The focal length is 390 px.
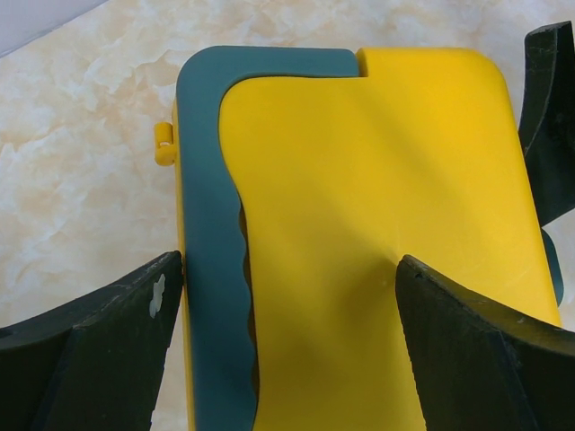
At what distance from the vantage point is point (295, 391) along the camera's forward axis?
0.443 feet

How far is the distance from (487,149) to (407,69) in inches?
1.94

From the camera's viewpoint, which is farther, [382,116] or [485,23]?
[485,23]

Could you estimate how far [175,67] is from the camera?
321 millimetres

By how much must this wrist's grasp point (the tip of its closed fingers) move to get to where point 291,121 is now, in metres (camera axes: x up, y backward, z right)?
(0.056, -0.003, 0.002)

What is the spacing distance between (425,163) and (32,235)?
10.71 inches

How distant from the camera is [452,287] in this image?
0.354ft

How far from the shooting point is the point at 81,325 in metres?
0.08

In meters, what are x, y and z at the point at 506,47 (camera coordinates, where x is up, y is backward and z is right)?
(0.163, -0.373, 0.211)

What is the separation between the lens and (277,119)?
0.497 feet

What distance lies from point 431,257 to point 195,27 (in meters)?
0.28

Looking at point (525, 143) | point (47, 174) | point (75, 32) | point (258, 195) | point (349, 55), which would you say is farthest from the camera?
point (75, 32)

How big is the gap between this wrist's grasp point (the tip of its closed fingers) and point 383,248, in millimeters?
39

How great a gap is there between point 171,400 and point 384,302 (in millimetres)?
194

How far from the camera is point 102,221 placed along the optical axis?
28.8 centimetres

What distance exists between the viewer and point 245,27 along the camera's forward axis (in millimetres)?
337

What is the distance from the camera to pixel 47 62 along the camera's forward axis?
306mm

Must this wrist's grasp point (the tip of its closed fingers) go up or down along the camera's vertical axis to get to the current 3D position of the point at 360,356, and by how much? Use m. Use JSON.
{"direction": "down", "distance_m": 0.032}

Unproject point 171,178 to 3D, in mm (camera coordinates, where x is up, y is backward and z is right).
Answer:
(29, -302, -91)

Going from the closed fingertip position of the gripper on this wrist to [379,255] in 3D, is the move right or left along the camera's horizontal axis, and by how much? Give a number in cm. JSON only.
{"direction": "right", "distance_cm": 3.6}

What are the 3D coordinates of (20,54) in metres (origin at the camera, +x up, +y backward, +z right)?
(0.128, -0.304, -0.213)

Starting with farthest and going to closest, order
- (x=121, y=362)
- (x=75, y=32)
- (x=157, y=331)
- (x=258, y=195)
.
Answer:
(x=75, y=32), (x=258, y=195), (x=157, y=331), (x=121, y=362)

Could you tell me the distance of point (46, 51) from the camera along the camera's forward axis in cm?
30.8

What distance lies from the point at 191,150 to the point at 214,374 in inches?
3.18

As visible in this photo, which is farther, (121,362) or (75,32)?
(75,32)

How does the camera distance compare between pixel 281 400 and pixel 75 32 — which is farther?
pixel 75 32

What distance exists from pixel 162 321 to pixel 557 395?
0.11 m
